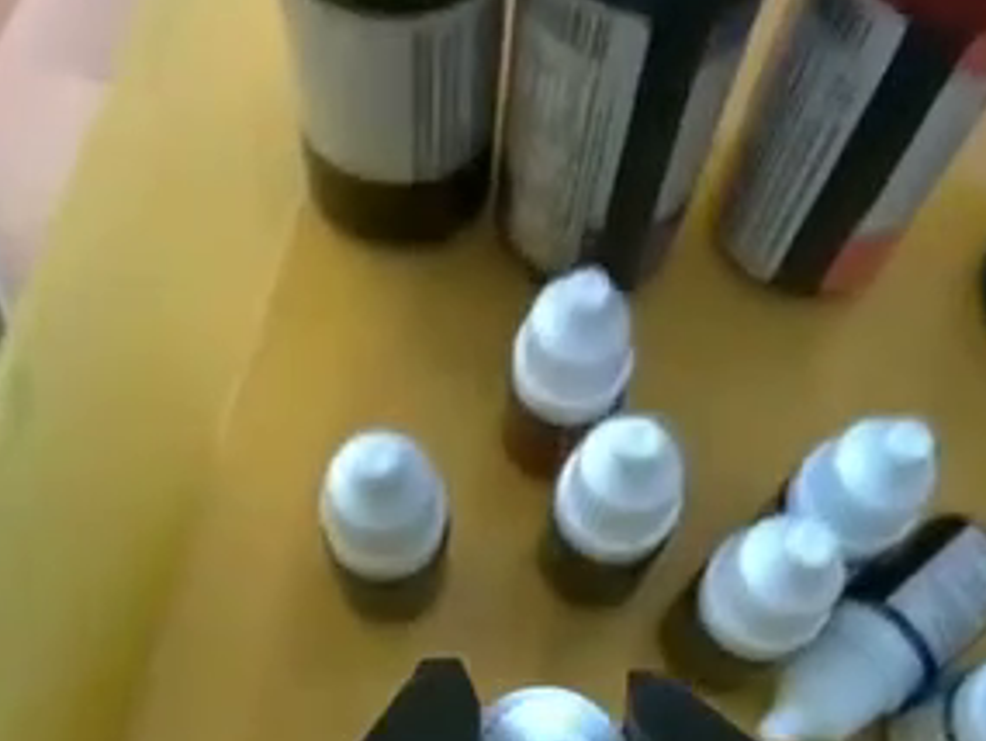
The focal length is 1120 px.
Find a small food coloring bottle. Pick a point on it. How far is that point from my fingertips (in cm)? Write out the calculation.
Where the fingertips would meet: at (583, 732), depth ≈ 11.0 cm
Small food coloring bottle: at (382, 503), depth ≈ 14.7 cm
Forward = object depth − fingertip depth = 14.7 − 11.0 = 3.7 cm
Right of the fingertips ≈ -2.3 cm
Down from the fingertips ≈ -2.3 cm
Total distance = √(forward² + right² + down²) = √(3.7² + (-2.3)² + (-2.3)²) = 4.9 cm
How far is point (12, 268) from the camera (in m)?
0.203
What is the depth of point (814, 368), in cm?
20.4
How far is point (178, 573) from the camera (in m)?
0.186
